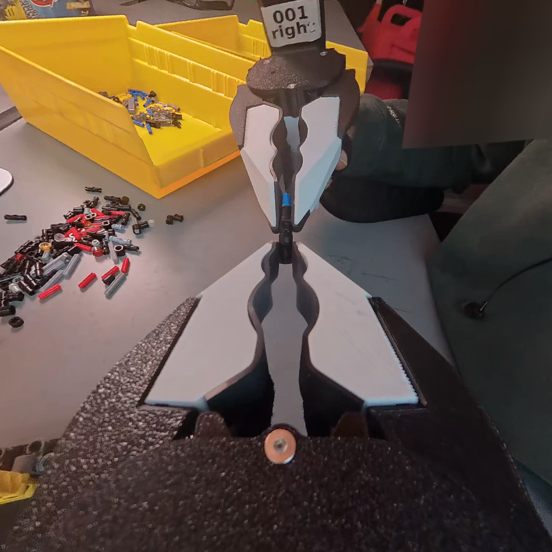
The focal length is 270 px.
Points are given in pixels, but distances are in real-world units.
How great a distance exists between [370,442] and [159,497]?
3.8cm

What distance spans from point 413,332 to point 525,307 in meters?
0.167

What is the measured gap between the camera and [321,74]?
0.189 m

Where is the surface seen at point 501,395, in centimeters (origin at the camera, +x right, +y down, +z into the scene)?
(15.4, 8.1, 18.1)

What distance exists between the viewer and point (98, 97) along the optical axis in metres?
0.245

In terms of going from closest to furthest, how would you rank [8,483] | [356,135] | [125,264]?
[8,483] → [125,264] → [356,135]

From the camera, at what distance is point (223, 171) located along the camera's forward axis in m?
0.373

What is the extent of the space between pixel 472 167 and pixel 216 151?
310 mm

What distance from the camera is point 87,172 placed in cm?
34.2

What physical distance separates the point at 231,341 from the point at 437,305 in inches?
9.83

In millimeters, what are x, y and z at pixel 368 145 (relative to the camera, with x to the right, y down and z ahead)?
(100, -140, 289)

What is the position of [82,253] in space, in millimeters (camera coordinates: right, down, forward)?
(-179, -21, 263)

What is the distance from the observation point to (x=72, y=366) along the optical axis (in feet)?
0.656

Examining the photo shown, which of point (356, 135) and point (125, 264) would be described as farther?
point (356, 135)

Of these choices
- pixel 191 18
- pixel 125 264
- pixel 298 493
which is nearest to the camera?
pixel 298 493

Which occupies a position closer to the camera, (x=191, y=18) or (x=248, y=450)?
(x=248, y=450)

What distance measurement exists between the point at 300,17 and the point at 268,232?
0.179 m

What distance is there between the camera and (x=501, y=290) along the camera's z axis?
204 mm

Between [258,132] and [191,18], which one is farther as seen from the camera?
[191,18]

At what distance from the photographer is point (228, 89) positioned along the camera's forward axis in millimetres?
395

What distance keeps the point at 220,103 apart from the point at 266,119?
0.938 ft

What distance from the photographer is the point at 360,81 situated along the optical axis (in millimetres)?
490

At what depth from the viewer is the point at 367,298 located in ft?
0.311
